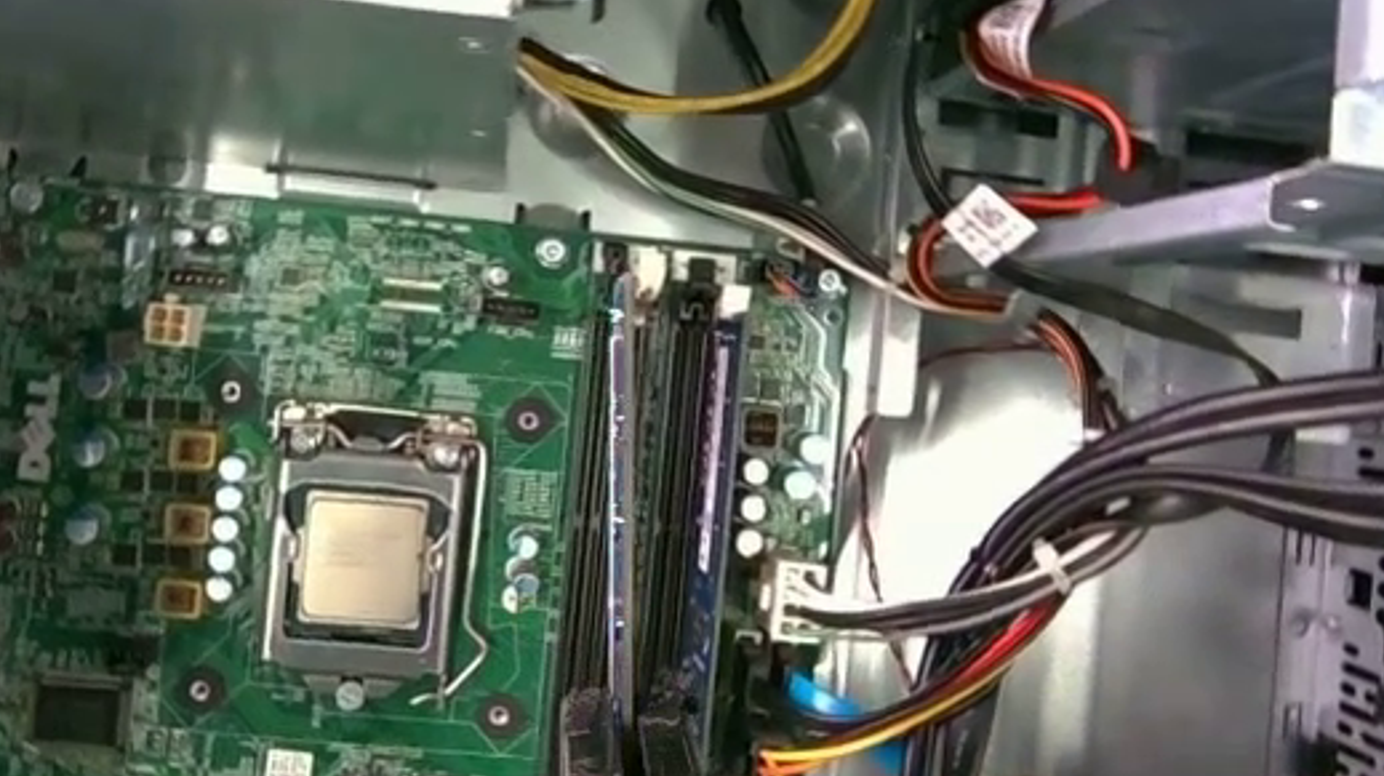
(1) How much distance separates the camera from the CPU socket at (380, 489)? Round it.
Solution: 10 in
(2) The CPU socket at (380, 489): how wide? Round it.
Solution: 2 in
